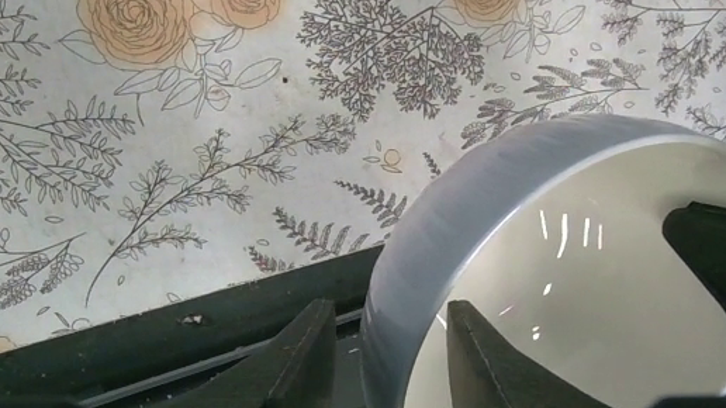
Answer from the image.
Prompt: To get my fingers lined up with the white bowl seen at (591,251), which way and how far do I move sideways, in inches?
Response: 2.3 in to the right

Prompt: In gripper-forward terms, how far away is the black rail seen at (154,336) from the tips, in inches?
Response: approximately 1.8 in

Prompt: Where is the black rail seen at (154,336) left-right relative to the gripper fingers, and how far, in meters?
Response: 0.102 m to the left

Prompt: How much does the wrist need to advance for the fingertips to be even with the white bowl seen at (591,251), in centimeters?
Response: approximately 3.1 cm

